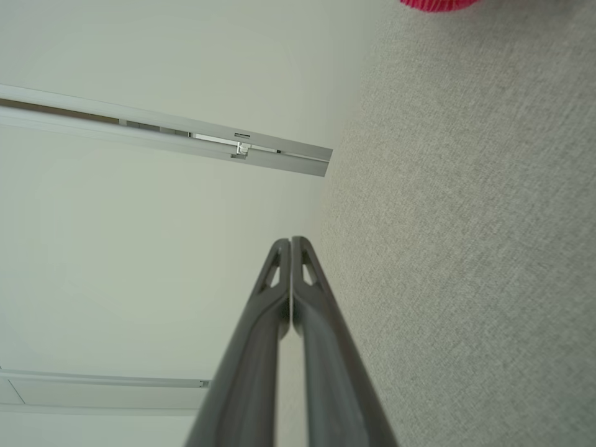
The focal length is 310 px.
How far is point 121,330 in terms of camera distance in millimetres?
993

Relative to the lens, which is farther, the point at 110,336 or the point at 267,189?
the point at 110,336

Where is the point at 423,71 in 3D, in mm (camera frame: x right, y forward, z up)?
(95, 235, 115)

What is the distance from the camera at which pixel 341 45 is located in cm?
62.1

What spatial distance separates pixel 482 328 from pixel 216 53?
2.111 feet

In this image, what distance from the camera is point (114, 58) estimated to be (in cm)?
58.0

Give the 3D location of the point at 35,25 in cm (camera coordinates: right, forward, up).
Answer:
(-49.5, 52.9, 37.6)

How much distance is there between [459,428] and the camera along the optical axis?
0.167 m

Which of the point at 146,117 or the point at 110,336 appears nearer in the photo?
the point at 146,117

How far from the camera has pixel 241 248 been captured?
0.873 m

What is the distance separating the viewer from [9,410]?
1113mm

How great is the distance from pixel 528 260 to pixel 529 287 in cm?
1.2

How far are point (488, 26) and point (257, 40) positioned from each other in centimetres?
52.0

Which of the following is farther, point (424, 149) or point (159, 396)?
point (159, 396)

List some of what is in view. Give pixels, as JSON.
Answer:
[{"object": "garment", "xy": [436, 4]}]

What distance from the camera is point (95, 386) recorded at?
3.682ft

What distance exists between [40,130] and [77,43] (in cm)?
21.0

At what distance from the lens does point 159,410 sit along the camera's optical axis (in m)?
1.242
